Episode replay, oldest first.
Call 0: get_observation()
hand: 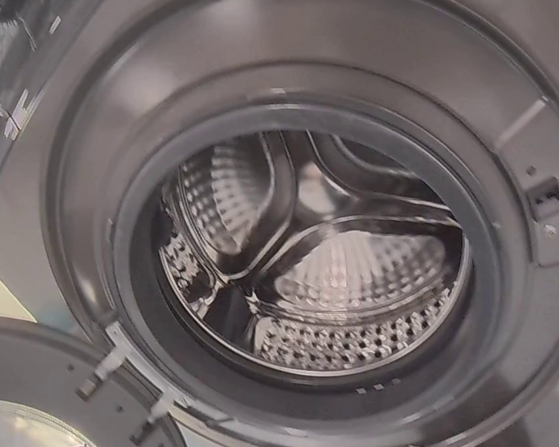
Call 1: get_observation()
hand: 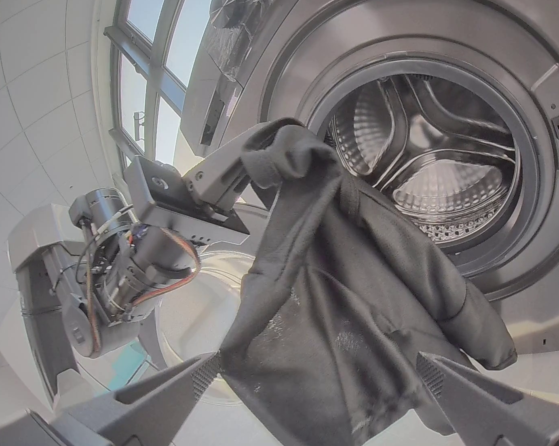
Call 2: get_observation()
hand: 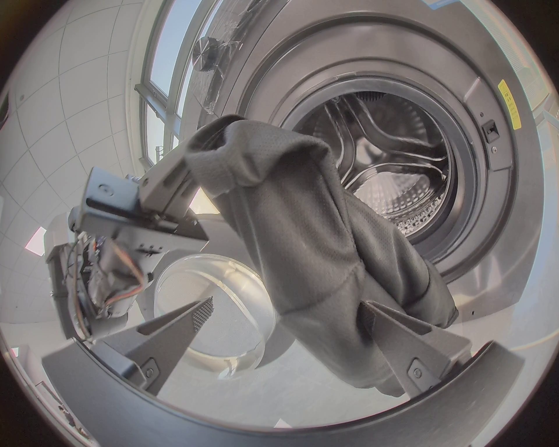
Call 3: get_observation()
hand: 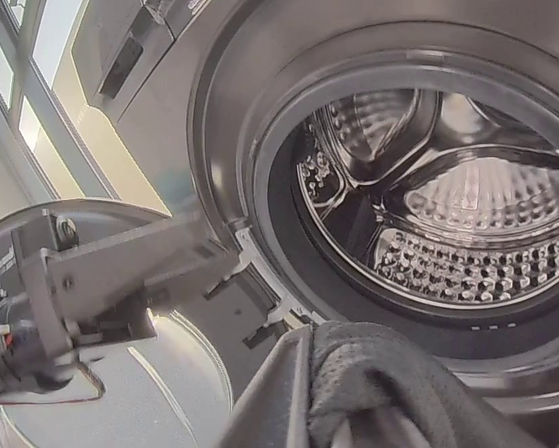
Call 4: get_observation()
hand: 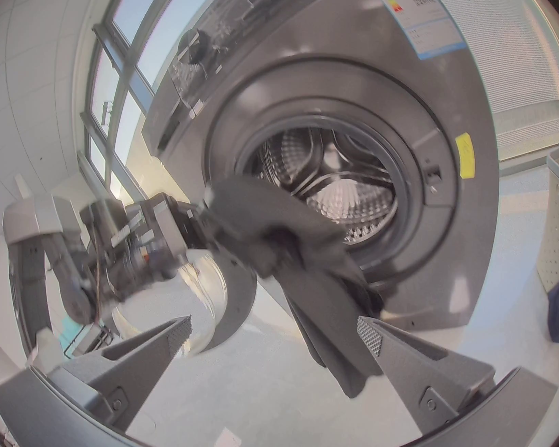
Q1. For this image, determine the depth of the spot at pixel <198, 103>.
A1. 9.7 inches.

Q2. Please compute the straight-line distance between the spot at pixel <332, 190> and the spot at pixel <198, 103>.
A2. That's roughly 18.3 inches.

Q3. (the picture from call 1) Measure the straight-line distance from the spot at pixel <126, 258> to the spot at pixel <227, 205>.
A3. Roughly 3.6 inches in a straight line.

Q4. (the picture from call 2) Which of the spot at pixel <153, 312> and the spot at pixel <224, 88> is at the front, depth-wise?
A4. It's the spot at pixel <224, 88>.

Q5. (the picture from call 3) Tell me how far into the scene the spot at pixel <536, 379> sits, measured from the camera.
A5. I'd estimate 11.3 inches.

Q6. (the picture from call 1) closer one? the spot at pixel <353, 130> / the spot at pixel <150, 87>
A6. The spot at pixel <353, 130> is in front.

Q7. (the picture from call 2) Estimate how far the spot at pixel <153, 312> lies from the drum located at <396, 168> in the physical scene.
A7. About 29.8 inches.

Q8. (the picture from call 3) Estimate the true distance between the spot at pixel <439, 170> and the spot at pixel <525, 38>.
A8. About 16.1 inches apart.

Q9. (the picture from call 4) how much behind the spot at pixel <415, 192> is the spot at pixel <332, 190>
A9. Approximately 14.6 inches.

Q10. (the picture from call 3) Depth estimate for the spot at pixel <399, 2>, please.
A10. Maybe 6.4 inches.

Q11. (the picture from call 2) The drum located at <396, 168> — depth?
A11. Somewhere near 14.2 inches.

